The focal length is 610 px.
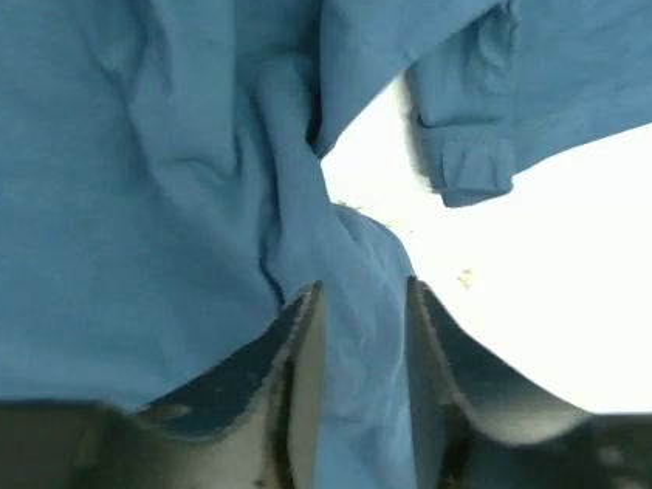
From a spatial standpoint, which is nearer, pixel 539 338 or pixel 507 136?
pixel 507 136

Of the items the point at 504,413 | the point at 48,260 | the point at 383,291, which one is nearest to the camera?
the point at 504,413

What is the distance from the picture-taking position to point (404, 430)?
26.5 centimetres

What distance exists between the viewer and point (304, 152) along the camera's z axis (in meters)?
0.21

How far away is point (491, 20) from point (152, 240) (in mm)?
161

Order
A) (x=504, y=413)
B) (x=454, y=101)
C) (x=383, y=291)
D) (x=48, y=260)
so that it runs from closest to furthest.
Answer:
(x=504, y=413) → (x=383, y=291) → (x=454, y=101) → (x=48, y=260)

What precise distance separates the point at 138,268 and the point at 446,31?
0.16 meters

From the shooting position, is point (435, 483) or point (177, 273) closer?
point (435, 483)

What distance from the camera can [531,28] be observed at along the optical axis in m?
0.24

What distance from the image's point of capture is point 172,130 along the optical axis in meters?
0.21

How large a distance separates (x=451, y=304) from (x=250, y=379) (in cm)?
19.9

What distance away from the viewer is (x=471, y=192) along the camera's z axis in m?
0.25

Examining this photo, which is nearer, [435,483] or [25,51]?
[435,483]

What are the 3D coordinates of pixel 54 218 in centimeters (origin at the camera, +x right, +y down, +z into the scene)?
(-11.1, -1.1, 25.7)

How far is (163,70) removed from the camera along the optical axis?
0.21 m

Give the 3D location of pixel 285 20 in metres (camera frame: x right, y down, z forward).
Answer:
(-0.015, -0.085, 0.230)

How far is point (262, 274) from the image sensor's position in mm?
205

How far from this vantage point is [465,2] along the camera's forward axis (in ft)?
0.62

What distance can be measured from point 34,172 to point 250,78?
98 millimetres

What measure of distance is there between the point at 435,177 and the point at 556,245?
0.07m

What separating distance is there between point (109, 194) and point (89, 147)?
0.066 ft

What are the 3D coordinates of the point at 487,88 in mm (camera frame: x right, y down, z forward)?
(64, -62, 236)

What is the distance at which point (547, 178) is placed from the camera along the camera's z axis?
26.0 cm
